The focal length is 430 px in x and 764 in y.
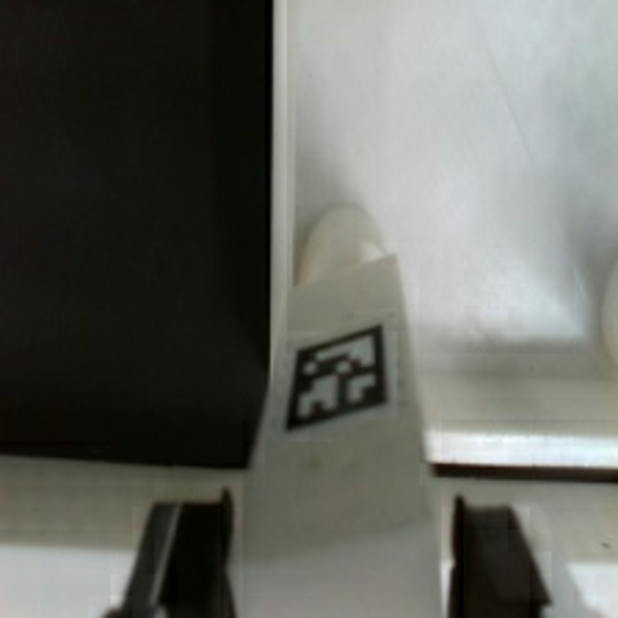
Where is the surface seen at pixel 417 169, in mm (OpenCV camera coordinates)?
(37, -27, 153)

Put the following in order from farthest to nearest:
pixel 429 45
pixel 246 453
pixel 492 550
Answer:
pixel 246 453 → pixel 429 45 → pixel 492 550

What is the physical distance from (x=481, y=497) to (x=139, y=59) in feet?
0.513

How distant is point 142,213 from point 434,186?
10.3 cm

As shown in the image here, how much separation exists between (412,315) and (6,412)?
15.3 cm

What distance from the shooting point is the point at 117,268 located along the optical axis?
155mm

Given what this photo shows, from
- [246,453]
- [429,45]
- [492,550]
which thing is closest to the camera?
[492,550]

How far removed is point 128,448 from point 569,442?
0.162 m

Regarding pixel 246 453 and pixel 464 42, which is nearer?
pixel 464 42

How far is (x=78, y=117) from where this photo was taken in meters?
0.144

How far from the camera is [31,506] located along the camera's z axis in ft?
0.493

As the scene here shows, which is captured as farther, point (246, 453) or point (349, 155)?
point (246, 453)

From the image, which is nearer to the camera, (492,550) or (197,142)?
(492,550)

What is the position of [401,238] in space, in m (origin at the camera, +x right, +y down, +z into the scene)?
(0.032, -0.013, 0.158)

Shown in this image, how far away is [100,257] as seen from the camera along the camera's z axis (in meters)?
0.154

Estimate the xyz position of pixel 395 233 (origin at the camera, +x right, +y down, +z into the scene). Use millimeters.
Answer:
(30, -14, 158)

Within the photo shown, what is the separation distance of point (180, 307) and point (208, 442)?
0.033 meters

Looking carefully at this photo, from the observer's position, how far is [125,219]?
0.498 ft

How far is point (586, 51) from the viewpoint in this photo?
0.148m

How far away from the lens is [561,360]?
17.1 centimetres

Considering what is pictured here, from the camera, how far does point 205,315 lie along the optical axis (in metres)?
0.161

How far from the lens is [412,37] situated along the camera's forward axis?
0.473 feet

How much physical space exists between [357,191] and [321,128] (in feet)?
0.059
